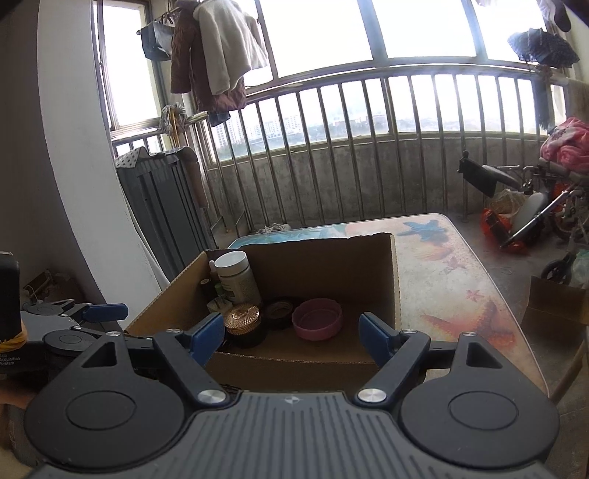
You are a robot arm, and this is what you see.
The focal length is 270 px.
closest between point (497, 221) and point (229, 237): Point (497, 221).
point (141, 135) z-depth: 157.1 centimetres.
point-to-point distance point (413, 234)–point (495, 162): 117.2 centimetres.
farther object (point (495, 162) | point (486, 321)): Point (495, 162).
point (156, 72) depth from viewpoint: 171.4 centimetres.
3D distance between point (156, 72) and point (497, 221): 255.1 centimetres.
